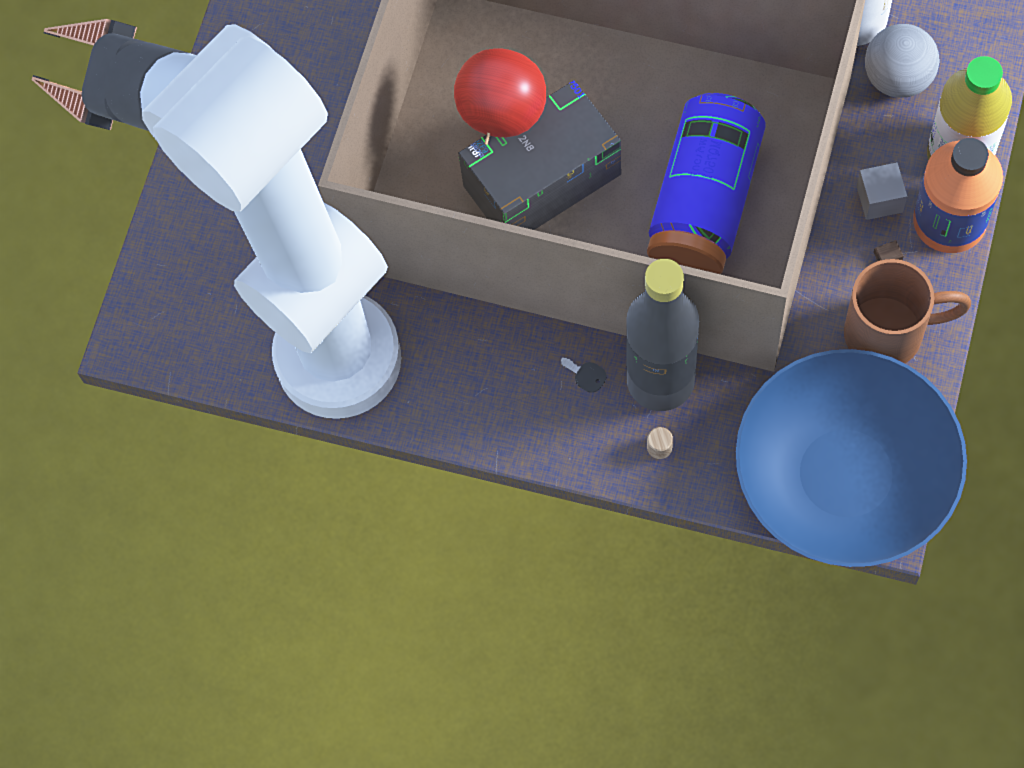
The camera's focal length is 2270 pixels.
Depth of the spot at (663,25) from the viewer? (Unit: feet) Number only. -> 6.9
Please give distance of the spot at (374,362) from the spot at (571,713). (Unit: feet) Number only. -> 2.9
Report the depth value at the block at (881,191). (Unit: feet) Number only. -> 6.6
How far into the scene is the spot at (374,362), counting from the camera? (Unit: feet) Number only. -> 6.5
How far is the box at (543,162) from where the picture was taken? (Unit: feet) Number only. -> 6.6
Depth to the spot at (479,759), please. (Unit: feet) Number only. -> 9.0
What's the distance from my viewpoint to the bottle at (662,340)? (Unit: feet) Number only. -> 6.1
